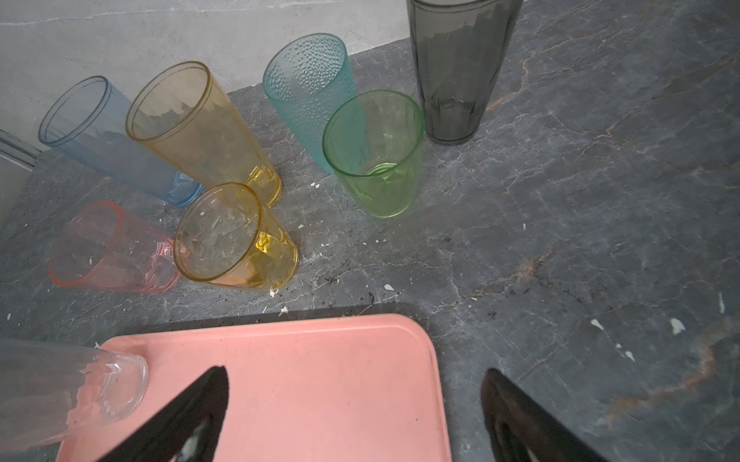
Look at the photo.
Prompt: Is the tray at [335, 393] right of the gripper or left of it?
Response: left

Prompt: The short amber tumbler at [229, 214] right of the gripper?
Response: no

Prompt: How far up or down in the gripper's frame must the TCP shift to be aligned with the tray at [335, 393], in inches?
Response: down by 5.2

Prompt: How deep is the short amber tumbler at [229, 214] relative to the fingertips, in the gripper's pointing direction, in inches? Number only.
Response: 6.6

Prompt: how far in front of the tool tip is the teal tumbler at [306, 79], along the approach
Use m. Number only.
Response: 0.240

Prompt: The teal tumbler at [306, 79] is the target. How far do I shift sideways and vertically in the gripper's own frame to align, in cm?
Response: left by 4.4; up by 9.8

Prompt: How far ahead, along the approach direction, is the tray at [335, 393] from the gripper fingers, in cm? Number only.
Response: 8.0

